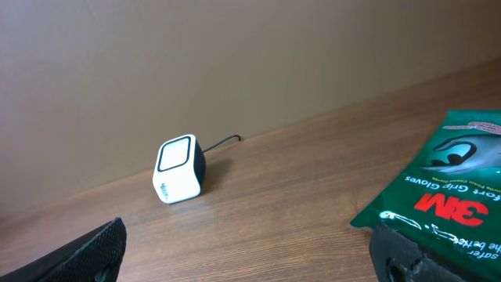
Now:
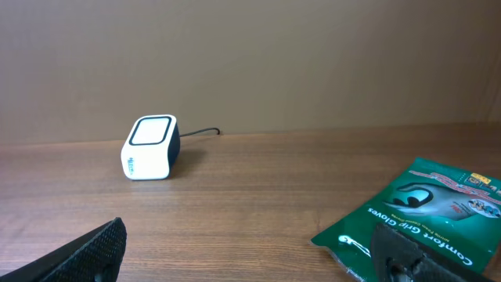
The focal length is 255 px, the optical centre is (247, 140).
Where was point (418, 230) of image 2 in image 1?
[465, 188]
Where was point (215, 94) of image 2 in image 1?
[226, 103]
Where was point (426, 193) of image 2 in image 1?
[467, 147]
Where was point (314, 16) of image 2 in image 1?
out of view
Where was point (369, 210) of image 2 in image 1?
[407, 178]
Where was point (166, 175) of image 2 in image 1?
[198, 192]
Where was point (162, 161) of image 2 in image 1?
[191, 180]
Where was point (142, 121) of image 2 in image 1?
[165, 147]
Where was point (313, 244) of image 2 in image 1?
[353, 227]
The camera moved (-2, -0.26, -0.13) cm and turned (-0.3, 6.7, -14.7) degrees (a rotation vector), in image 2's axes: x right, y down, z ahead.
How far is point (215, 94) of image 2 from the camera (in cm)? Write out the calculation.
In image 1: (226, 103)
Lens distortion: small
Without the rotation = (226, 103) rotated by (0.3, -6.7, 14.7) degrees = (206, 93)
Parallax in x = 206 - 215 = -9 px, too small to triangulate
Depth ≈ 60.2 cm
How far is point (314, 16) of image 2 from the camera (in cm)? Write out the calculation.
In image 1: out of view, so can't triangulate
Depth ≈ 51.7 cm
